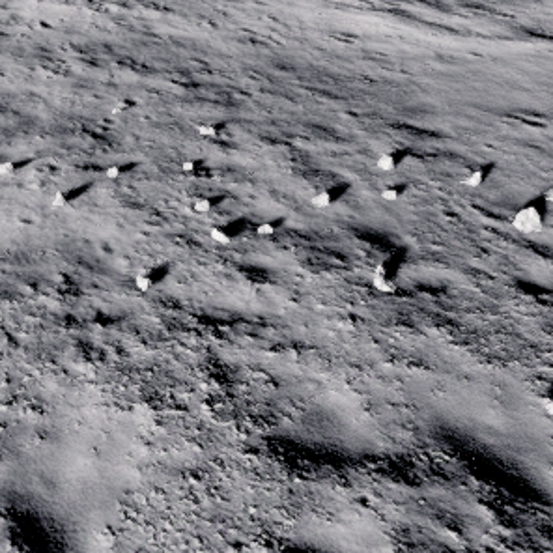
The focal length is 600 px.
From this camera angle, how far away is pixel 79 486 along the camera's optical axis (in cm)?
538

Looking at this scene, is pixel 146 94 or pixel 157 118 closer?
pixel 157 118

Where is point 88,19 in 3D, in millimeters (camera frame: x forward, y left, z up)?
(17966, 5565, 7572)

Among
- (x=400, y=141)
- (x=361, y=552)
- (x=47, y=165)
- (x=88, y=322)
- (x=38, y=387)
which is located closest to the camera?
(x=361, y=552)

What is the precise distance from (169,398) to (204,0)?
17.3 metres

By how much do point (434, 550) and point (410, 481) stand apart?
68 cm

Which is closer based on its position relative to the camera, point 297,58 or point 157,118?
point 157,118

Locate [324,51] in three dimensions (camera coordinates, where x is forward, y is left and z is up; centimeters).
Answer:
(1601, -125, 592)

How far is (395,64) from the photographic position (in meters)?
15.3

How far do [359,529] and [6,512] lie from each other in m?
3.08

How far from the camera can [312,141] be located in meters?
11.5

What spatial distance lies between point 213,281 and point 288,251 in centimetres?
122

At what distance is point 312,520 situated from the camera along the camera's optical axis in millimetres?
5119

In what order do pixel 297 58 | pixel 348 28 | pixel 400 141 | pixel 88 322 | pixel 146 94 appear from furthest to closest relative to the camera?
1. pixel 348 28
2. pixel 297 58
3. pixel 146 94
4. pixel 400 141
5. pixel 88 322

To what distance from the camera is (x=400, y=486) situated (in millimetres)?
5400

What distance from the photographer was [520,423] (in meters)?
6.01

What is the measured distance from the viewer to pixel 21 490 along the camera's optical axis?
211 inches

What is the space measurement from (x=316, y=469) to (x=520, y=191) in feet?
21.6

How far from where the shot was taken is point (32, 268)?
8.10 m

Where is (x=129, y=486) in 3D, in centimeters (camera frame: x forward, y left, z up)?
(538, 134, -192)

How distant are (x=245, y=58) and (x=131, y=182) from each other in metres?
6.78

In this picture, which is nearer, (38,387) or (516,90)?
(38,387)

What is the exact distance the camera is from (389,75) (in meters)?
14.6
